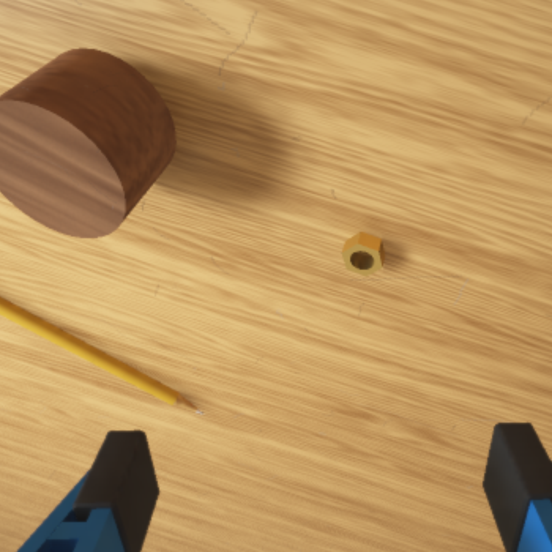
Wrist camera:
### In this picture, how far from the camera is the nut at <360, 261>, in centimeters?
17.8 centimeters

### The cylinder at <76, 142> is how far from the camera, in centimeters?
13.8 centimeters

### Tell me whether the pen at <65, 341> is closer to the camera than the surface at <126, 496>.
no

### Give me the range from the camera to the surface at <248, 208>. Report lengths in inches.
7.1 inches

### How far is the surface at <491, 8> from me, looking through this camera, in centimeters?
11.6 centimeters

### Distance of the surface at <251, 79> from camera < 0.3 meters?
yes

